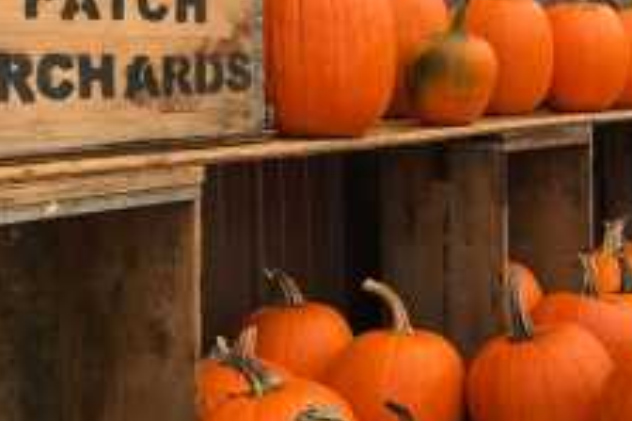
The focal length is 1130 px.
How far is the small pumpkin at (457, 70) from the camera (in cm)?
240.6
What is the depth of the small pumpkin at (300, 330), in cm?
231.2
